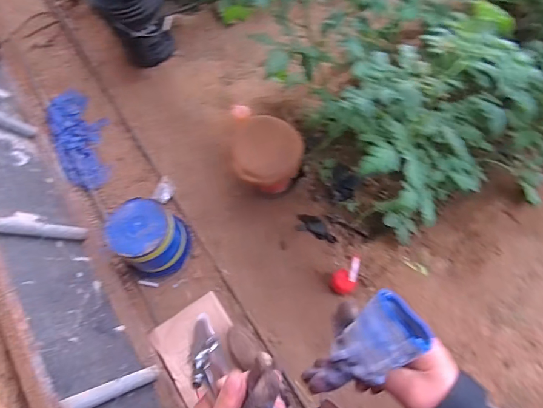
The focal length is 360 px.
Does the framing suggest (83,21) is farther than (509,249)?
Yes

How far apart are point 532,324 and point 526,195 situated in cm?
50.3

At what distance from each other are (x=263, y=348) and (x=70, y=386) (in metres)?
0.608

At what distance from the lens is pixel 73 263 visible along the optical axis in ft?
4.423

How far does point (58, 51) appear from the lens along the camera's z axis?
1941mm

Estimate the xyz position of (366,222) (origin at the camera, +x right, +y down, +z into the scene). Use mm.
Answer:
(383, 74, 1450)

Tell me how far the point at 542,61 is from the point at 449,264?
76.8 centimetres

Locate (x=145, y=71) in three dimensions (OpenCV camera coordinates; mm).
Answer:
(-649, -677, 1857)

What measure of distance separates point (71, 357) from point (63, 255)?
416 mm

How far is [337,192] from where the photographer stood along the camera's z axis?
59.30 inches

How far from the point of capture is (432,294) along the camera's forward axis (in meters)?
1.361

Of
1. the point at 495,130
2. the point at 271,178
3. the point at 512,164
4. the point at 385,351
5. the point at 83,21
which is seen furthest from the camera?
the point at 83,21

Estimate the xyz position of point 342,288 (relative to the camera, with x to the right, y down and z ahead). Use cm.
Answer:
(26.1, 31.3, 133.7)

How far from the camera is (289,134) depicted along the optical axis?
132.5 cm

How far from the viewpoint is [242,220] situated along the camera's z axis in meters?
1.494

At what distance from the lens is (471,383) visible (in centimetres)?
33.3

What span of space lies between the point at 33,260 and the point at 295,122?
3.732 feet

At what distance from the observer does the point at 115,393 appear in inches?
41.05

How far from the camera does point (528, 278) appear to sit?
4.774 feet

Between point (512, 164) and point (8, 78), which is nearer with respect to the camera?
point (512, 164)

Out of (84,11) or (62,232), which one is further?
(84,11)

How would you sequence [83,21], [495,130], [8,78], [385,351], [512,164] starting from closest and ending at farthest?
[385,351] < [495,130] < [512,164] < [8,78] < [83,21]

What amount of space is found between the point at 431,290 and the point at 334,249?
387 mm
